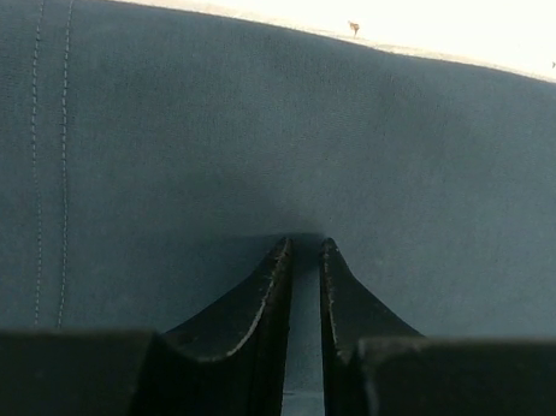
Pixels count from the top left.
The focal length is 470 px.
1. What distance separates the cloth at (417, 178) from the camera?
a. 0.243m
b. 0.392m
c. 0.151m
c.
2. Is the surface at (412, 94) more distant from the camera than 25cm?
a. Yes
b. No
b.
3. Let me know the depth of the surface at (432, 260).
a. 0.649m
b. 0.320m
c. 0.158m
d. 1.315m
c.
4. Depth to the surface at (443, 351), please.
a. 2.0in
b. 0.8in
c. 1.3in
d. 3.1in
c.
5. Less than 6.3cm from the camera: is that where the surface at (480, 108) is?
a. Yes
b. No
b.
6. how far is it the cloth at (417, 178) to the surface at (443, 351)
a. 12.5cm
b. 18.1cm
a.
